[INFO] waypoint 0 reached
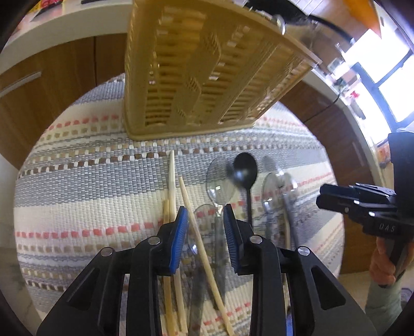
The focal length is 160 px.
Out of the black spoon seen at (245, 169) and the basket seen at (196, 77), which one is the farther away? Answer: black spoon
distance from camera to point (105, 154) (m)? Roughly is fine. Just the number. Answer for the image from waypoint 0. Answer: 0.14
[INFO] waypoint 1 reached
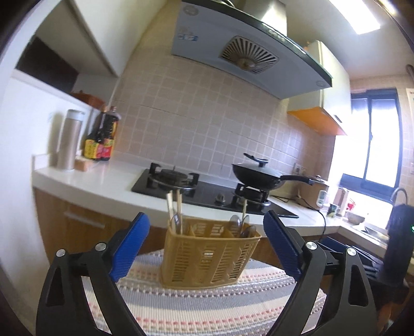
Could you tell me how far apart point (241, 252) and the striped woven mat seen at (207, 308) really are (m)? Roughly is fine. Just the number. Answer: 0.14
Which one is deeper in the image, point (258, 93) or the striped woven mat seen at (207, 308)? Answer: point (258, 93)
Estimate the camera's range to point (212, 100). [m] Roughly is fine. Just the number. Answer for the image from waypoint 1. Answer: 0.96
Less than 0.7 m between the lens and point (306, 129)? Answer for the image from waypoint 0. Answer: Yes.
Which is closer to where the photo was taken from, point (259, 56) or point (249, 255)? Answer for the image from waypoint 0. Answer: point (249, 255)
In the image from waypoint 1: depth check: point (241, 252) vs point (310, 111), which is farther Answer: point (310, 111)
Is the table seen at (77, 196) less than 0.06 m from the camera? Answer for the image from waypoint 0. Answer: No.
